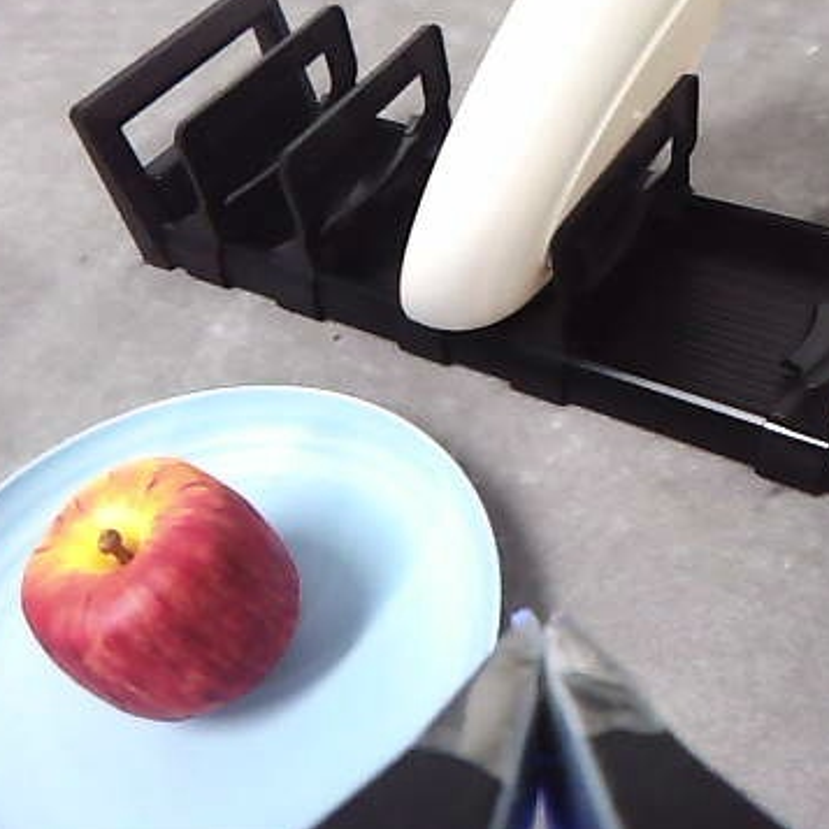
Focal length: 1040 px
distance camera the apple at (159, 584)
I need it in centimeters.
27.9 centimeters
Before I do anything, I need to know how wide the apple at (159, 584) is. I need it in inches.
2.9 inches
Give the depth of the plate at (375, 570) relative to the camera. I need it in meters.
0.356 meters
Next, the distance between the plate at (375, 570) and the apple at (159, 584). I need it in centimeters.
8.9 centimeters
